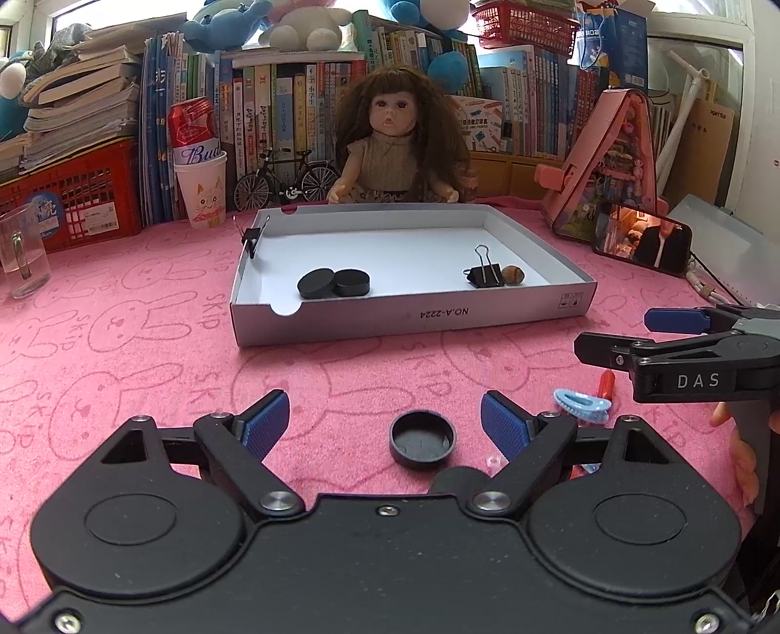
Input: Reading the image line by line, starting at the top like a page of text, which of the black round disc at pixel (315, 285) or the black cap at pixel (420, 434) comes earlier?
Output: the black round disc
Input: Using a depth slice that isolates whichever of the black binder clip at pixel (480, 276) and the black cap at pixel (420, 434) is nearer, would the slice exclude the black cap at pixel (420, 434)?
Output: no
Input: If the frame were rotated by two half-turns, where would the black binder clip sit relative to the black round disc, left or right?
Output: right
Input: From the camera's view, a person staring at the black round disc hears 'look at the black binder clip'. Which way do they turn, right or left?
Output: right
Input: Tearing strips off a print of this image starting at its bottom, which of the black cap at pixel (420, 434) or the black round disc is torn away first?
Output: the black cap
